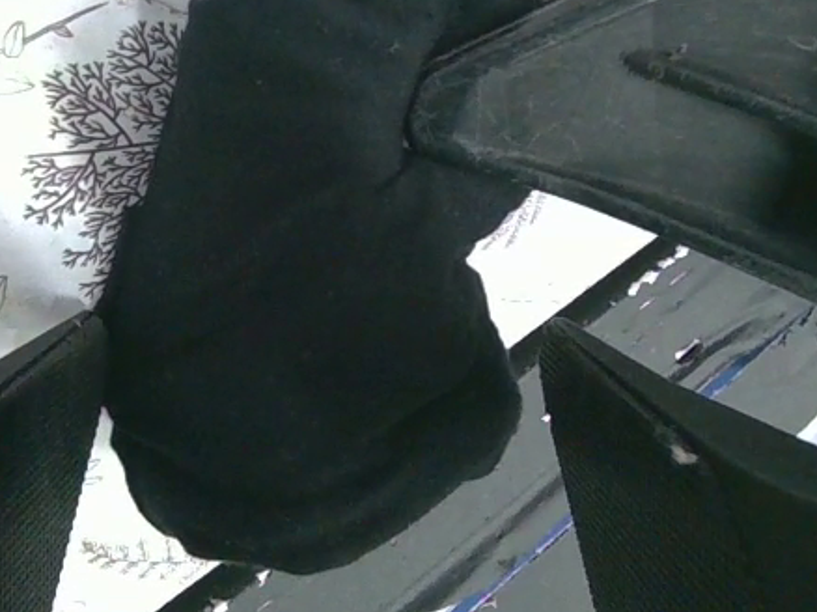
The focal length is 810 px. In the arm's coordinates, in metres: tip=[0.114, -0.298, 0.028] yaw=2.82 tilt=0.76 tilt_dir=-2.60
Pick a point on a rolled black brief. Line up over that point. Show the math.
Rolled black brief: pixel (295, 277)
Where the gripper would land: (324, 331)
Gap right in the picture ~ -0.010 m
Gap up in the picture ~ 0.015 m
Picture right, in the arm's axes = (cos(yaw), sin(yaw)) = (cos(2.82), sin(2.82)) = (-0.949, 0.316)
Picture up, in the arm's axes = (-sin(yaw), cos(yaw)) = (-0.316, -0.949)
Move = gap right * picture right + gap up * picture up = -0.010 * (-0.949, 0.316) + 0.015 * (-0.316, -0.949) = (0.005, -0.017) m
Target = tip + move = (0.114, -0.298) + (0.005, -0.017) = (0.119, -0.315) m
Length of the move = sqrt(0.005**2 + (-0.017)**2) = 0.018 m
Lined up before the move (within 0.02 m)? 0.018 < 0.02, so yes
